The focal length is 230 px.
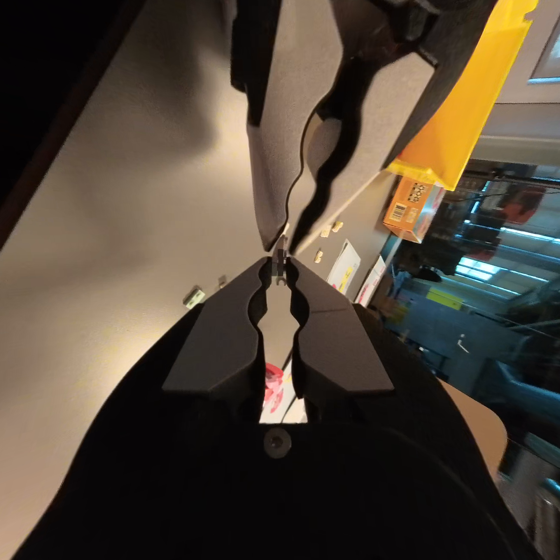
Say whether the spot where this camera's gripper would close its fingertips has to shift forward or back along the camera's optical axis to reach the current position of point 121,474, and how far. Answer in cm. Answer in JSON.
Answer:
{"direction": "back", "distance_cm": 10.7}

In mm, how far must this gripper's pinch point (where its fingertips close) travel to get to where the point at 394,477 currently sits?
122

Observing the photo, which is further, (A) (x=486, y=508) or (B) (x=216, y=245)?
(B) (x=216, y=245)

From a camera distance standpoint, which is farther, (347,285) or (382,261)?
(382,261)

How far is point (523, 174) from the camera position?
282.8 centimetres

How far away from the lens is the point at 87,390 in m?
0.149

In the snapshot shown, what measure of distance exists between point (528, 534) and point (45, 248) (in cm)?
470.2

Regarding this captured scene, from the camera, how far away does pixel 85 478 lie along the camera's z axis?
0.048m

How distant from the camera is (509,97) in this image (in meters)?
2.523

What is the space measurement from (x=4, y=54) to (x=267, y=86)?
92mm

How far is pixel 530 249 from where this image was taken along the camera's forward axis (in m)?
4.688

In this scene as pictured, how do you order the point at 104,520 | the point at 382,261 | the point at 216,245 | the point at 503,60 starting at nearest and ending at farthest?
the point at 104,520 < the point at 216,245 < the point at 503,60 < the point at 382,261

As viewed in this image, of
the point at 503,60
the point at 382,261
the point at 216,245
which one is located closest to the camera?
the point at 216,245

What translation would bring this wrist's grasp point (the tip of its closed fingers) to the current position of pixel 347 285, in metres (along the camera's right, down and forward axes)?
(0.142, 0.026, 0.336)

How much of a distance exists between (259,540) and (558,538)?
4.235 metres

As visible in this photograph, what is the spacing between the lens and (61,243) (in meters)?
0.112

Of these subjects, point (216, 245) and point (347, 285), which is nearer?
point (216, 245)

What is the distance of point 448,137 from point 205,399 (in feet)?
1.661

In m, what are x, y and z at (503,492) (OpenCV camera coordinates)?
(2.645, 2.520, 2.783)

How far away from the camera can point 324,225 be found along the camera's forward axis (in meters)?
0.129

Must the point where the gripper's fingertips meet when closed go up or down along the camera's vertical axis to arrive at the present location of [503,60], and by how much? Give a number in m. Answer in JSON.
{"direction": "up", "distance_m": 0.290}

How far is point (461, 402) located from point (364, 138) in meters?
0.621

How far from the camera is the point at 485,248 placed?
13.765 ft

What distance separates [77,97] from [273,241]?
104mm

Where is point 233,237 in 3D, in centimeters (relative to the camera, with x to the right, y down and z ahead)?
(-3.8, -3.5, 19.5)

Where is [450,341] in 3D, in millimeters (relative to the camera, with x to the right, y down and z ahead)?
(3632, 1318, 4997)

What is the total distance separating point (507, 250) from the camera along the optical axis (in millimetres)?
4945
